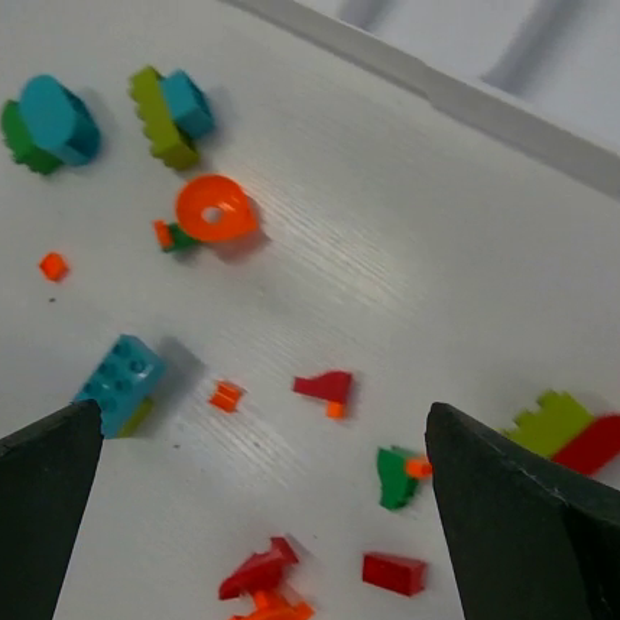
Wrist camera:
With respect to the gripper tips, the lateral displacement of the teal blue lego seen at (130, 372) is 9.0cm left.
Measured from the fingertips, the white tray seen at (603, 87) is 30.0cm away.
